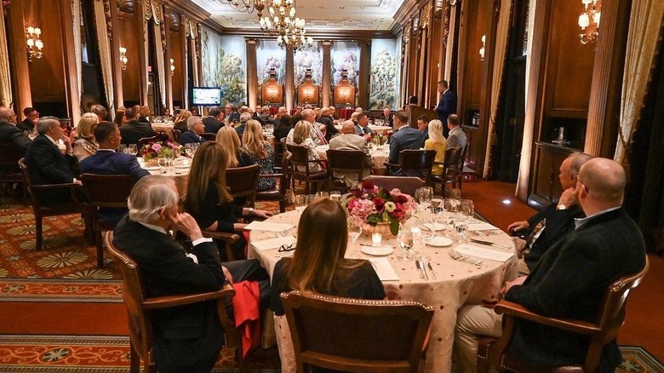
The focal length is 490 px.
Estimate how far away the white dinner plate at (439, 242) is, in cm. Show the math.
Edges: (426, 240), (453, 242)
Physical size: about 15.1 cm
Size in the image = sqrt((453 - 426)^2 + (242 - 240)^2) = 27 px
Depth = focal length * physical size / size in the image = 490 * 15.1 / 27 = 274.0 cm
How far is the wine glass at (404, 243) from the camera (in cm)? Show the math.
Edges: (404, 227), (404, 260)
Physical size: about 16.9 cm
Size in the image = 260 - 227 = 33 px
Depth = focal length * physical size / size in the image = 490 * 16.9 / 33 = 250.9 cm
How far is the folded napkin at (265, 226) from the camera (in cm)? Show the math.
Edges: (246, 225), (292, 228)
Physical size: about 28.8 cm
Size in the image = sqrt((292 - 246)^2 + (228 - 225)^2) = 46 px
Depth = focal length * physical size / size in the image = 490 * 28.8 / 46 = 306.8 cm
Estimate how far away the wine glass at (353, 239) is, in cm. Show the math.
Edges: (354, 215), (352, 257)
Physical size: about 24.5 cm
Size in the image = sqrt((354 - 352)^2 + (257 - 215)^2) = 42 px
Depth = focal length * physical size / size in the image = 490 * 24.5 / 42 = 285.8 cm
